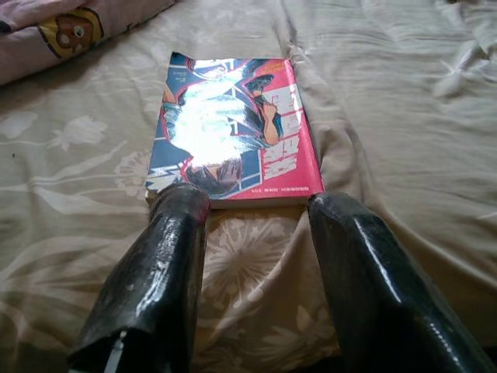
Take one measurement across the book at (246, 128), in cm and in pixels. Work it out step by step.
Physical size ≈ 13.0 cm
Endpoints: (157, 124), (310, 131)
Size in pixels = √((310 − 157)² + (131 − 124)²) = 153 px
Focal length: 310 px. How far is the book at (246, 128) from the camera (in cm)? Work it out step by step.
Distance = focal length × physical size ÷ size in pixels = 310 × 13.0 ÷ 153 = 26.3 cm
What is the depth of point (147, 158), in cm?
24.7
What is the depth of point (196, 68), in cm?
31.8
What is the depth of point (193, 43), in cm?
36.0
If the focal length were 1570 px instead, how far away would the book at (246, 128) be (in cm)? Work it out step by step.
Distance = focal length × physical size ÷ size in pixels = 1570 × 13.0 ÷ 153 = 133.4 cm
